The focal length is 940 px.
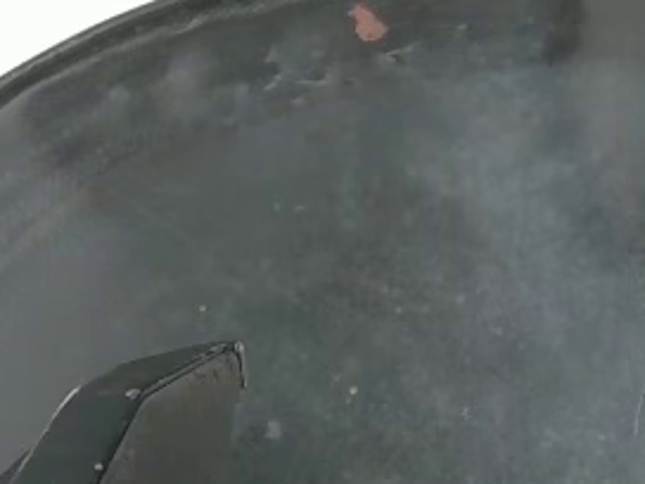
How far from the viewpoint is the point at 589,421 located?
10.0cm

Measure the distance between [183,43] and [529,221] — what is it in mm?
59

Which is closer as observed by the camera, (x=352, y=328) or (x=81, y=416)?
(x=81, y=416)

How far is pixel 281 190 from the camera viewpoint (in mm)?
126

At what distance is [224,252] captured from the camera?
0.122 meters

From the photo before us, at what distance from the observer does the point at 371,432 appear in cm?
10.4

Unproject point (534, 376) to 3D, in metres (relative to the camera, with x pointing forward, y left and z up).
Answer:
(0.104, -0.024, -0.015)

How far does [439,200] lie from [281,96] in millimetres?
30

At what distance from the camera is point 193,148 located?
5.21 inches

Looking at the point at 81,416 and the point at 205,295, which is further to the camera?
the point at 205,295

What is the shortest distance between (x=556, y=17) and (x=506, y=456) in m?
0.067

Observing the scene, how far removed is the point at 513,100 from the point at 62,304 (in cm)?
6.4

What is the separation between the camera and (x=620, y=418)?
0.327ft

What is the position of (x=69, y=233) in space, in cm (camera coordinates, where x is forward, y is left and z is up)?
(12.7, 3.2, 0.1)

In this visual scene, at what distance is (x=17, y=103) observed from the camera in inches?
5.50

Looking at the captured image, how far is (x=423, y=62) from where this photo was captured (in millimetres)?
134

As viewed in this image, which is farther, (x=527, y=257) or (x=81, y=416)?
(x=527, y=257)

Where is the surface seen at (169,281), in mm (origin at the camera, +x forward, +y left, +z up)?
(120, 19, -5)

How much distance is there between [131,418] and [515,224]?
0.058m

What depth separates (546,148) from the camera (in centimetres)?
12.2

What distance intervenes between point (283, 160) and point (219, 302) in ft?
0.075
